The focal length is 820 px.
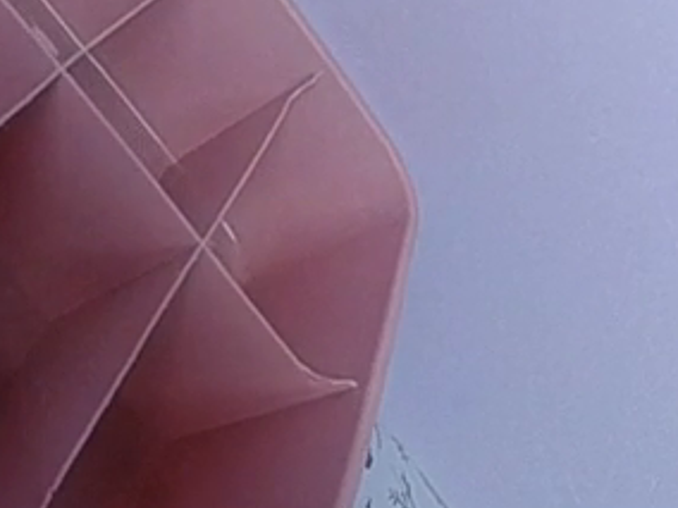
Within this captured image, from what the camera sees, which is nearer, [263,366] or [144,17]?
[263,366]

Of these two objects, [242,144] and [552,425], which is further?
[552,425]

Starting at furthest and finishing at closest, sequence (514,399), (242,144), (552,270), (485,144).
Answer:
(514,399), (552,270), (485,144), (242,144)

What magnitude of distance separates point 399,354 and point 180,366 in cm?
16.4

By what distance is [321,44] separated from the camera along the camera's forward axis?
0.300 meters

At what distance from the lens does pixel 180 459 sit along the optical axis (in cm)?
23.9

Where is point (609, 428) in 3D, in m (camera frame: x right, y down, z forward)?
(0.135, 0.083, 0.381)

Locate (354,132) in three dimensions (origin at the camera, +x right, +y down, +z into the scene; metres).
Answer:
(0.006, -0.046, 0.307)

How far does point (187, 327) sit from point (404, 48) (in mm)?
142

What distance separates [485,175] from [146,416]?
0.164m

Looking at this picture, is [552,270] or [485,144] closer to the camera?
[485,144]

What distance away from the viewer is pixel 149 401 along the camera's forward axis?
24.5cm

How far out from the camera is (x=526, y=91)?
0.302m

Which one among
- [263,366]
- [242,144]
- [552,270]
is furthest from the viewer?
[552,270]

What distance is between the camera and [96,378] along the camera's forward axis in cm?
17.5

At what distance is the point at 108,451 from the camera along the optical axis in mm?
241

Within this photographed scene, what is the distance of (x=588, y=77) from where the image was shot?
295 mm

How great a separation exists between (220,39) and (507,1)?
106 mm

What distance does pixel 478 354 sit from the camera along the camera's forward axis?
372mm

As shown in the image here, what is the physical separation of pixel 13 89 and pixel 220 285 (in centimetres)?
7.5

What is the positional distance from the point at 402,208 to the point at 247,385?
0.106 m

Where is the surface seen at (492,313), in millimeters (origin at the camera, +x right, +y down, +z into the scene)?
(69, 26, 359)

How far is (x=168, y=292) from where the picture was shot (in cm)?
19.3
